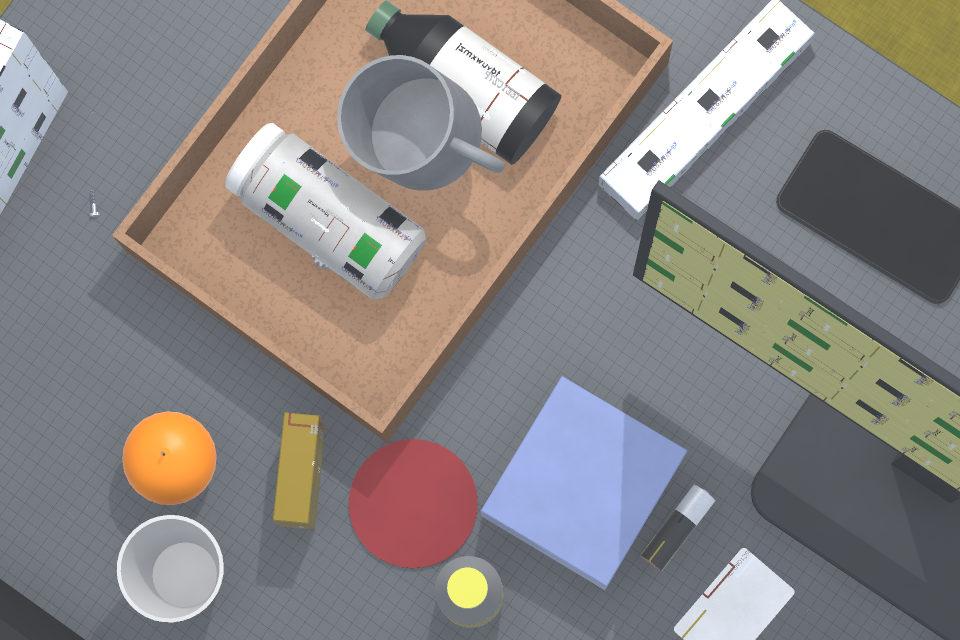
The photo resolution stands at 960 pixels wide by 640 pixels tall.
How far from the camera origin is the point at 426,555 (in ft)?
7.12

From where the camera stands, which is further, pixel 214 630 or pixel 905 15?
pixel 905 15

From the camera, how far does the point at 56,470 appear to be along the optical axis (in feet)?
7.19

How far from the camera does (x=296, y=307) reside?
86.72 inches

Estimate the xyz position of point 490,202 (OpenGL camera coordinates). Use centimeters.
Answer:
(0.8, 9.4, -221.2)

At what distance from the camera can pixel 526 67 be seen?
2.23 m

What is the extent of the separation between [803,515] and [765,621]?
0.288ft

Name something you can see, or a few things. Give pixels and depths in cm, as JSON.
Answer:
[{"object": "jar", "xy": [325, 211], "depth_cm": 212.8}, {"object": "box", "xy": [583, 482], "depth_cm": 212.2}]

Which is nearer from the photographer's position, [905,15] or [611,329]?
[611,329]

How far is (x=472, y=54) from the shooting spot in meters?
2.16

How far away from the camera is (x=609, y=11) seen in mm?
2173

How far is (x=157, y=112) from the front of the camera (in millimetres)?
2231

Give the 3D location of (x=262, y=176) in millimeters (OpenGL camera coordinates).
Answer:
(-167, 110, -2132)

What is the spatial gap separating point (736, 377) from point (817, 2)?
1052 millimetres

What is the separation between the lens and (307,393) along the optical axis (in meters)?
2.20

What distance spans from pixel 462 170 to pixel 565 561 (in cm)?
31.1

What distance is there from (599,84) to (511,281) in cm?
17.4
